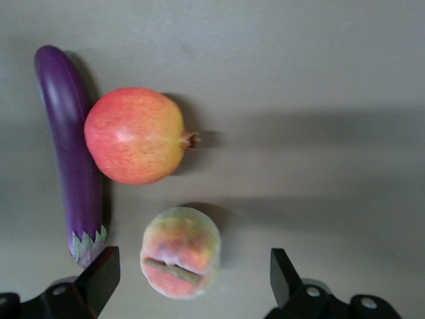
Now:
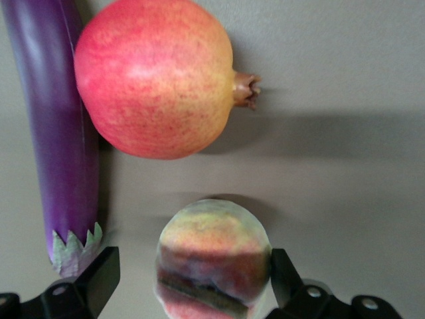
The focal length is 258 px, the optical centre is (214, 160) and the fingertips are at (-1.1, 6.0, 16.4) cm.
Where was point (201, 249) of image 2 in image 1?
[167, 240]
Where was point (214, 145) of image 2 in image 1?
[180, 171]
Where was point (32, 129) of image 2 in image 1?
[58, 165]
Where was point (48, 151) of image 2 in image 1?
[68, 179]
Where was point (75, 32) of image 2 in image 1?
[85, 106]
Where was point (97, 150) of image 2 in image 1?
[101, 176]
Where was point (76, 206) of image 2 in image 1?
[87, 214]
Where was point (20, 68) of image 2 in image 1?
[50, 128]
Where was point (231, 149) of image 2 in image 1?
[192, 172]
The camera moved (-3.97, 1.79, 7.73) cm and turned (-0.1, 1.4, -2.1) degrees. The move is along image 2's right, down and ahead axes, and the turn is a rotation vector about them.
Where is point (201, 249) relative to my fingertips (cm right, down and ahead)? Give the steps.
In image 1: (167, 240)
Lens distortion: small
With the camera's turn undone = (167, 240) rotated by (0.1, -1.4, 2.1) degrees = (158, 238)
Disparity in x = 158 - 201 = -43 px
Pixels from centre = 158 - 214 = -56 px
Depth = (focal length · move right - pixels from centre · move ahead) / disparity = (258 · (-3.97) - (-56) · 7.73) / (-43) = (-1024.26 - (-432.88)) / (-43) = -591.38 / (-43) = 13.8 cm
Right of the camera = (x - centre x) · depth / focal length = (201 - 214) · 13.8 / 258 = -0.7 cm
Down from the camera = (y - centre y) · depth / focal length = (249 - 160) · 13.8 / 258 = 4.8 cm
Offset = (right, down, depth) - fingertips = (-0.7, 4.8, 13.8) - (-1.1, 6.0, 16.4) = (0.4, -1.2, -2.6) cm
Would closing now pinch that exact spot? maybe
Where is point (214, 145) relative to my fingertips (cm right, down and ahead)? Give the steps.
In image 1: (180, 171)
Lens distortion: small
With the camera's turn undone = (180, 171) rotated by (0.1, -1.4, 2.1) degrees = (173, 169)
Disparity in x = 173 - 214 = -41 px
Pixels from centre = 173 - 214 = -41 px
Depth = (focal length · move right - pixels from centre · move ahead) / disparity = (258 · (-3.97) - (-41) · 7.73) / (-41) = (-1024.26 - (-316.93)) / (-41) = -707.33 / (-41) = 17.3 cm
Right of the camera = (x - centre x) · depth / focal length = (214 - 214) · 17.3 / 258 = 0.0 cm
Down from the camera = (y - centre y) · depth / focal length = (145 - 160) · 17.3 / 258 = -1.0 cm
Offset = (right, down, depth) - fingertips = (0.0, -1.0, 17.3) - (-1.1, 6.0, 16.4) = (1.1, -7.0, 0.9) cm
Would closing now pinch that exact spot? no
